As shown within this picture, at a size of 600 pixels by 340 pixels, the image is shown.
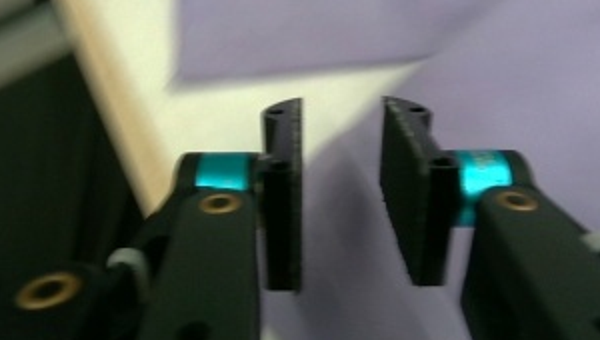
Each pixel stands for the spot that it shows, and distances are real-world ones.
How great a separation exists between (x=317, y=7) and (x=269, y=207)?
0.127 m

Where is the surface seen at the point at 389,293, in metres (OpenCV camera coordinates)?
(0.031, 0.043, 0.151)

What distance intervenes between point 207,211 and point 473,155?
2.10 inches

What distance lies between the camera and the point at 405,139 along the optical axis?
0.316 feet

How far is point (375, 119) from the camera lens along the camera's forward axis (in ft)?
0.554

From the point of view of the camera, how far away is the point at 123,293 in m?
0.067

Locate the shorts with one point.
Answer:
(585, 41)

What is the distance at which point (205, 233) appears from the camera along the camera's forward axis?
7.0 cm

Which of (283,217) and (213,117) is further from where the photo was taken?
(213,117)

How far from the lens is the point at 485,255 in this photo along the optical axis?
7.5 cm

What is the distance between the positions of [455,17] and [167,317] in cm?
16.6

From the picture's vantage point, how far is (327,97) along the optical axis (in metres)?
0.175

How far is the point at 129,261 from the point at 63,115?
0.872 feet

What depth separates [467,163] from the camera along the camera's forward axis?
0.085 m

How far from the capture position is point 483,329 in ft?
0.245

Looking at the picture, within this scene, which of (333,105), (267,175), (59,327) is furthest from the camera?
(333,105)

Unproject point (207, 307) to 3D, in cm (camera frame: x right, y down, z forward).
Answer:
(-1.2, 1.8, 5.6)

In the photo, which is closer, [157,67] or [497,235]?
[497,235]
